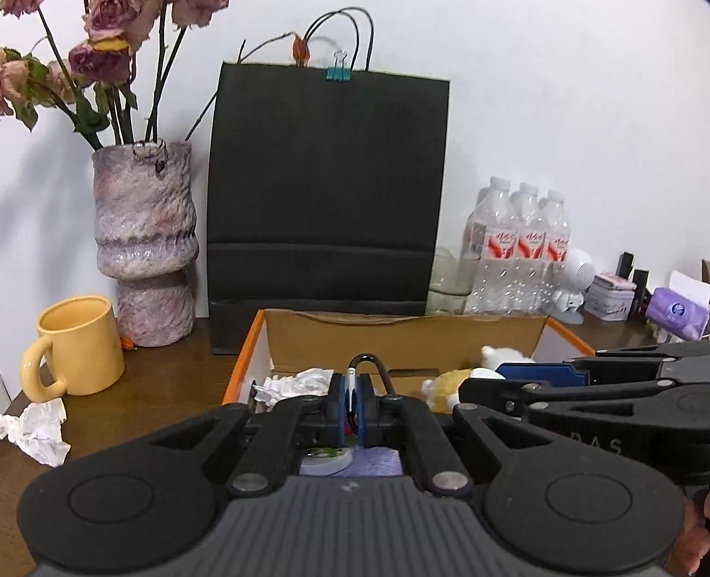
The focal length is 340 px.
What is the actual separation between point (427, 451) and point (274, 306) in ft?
1.063

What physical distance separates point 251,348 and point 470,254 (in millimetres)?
375

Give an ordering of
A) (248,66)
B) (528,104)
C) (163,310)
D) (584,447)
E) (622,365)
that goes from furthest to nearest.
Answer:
(528,104) > (163,310) > (248,66) > (622,365) > (584,447)

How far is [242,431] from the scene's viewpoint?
0.085m

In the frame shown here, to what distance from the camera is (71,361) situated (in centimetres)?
24.2

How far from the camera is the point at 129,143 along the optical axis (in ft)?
0.921

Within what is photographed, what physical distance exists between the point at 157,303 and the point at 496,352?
0.380 meters

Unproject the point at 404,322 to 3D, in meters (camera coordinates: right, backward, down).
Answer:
(0.050, -0.340, 0.034)

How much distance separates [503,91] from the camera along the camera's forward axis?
0.448 metres

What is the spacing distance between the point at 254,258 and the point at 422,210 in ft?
0.625

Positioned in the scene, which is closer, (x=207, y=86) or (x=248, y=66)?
(x=248, y=66)

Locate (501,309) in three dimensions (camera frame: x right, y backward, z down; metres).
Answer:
(0.245, -0.535, 0.034)

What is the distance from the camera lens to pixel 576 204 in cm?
54.6

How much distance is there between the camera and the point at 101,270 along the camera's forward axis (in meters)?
0.316

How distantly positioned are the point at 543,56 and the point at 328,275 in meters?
0.545

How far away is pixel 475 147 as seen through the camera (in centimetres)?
47.5

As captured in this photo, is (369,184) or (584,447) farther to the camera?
(369,184)

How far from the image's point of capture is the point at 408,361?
344 millimetres

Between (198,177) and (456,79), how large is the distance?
0.400 metres

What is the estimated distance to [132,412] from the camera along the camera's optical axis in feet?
0.840

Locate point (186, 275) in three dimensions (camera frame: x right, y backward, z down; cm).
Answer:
(-21.0, -39.0, -1.7)

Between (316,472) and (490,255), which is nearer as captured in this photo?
(316,472)

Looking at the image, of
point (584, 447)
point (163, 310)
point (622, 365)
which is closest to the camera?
point (584, 447)
